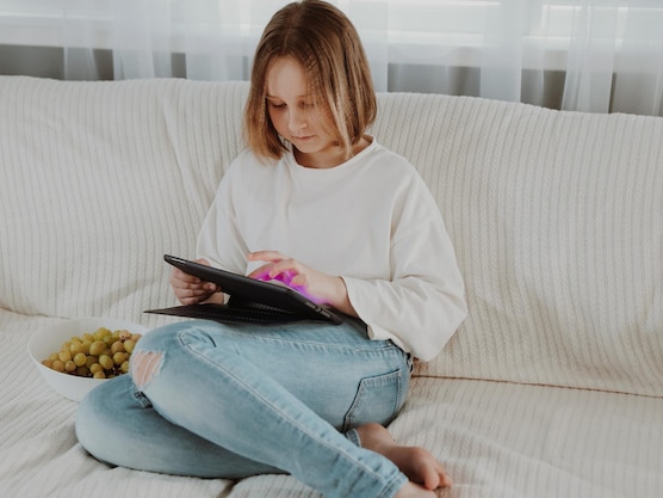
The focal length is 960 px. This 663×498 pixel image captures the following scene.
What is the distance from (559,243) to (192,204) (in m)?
0.66

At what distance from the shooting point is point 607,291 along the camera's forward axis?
61.8 inches

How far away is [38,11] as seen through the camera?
208 cm

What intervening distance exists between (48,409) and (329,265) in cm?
50

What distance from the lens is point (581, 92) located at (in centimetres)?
186

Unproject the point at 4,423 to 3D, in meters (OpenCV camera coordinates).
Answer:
(-0.50, 0.27, 1.47)

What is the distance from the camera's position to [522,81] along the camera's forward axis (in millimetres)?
1952

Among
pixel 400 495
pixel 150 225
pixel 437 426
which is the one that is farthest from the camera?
pixel 150 225

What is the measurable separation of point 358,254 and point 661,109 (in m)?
0.75

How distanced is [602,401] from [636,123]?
0.47 metres

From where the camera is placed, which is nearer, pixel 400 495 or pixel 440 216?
pixel 400 495

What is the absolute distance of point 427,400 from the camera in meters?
1.56

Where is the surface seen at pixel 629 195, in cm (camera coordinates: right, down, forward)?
(49, -9, 158)

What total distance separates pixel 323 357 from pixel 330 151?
38cm

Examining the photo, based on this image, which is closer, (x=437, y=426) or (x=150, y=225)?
(x=437, y=426)

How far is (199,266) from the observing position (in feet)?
4.47

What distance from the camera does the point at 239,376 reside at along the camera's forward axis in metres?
1.28

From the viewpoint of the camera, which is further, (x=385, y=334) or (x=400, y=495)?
(x=385, y=334)

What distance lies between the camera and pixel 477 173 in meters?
1.65

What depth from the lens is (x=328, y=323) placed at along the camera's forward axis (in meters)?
1.47

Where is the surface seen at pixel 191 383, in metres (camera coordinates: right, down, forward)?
(-0.19, 0.18, 1.28)

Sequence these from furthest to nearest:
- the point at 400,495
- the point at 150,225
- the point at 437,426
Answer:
the point at 150,225
the point at 437,426
the point at 400,495

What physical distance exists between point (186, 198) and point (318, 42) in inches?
17.7
